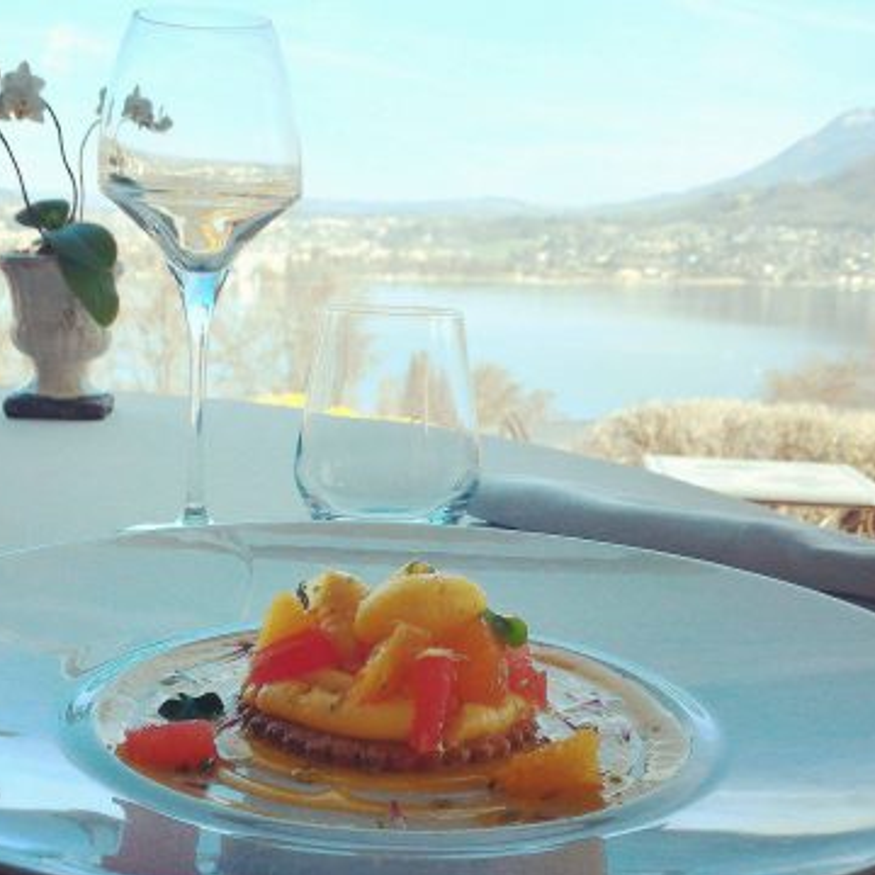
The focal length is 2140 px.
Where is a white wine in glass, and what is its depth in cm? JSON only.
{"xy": [198, 161], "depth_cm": 86.7}
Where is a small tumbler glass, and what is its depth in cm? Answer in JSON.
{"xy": [390, 419], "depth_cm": 83.3}
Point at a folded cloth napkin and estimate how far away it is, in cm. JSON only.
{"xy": [735, 540], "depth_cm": 83.6}
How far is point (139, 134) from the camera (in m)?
0.857
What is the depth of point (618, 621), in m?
0.757
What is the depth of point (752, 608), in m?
0.745
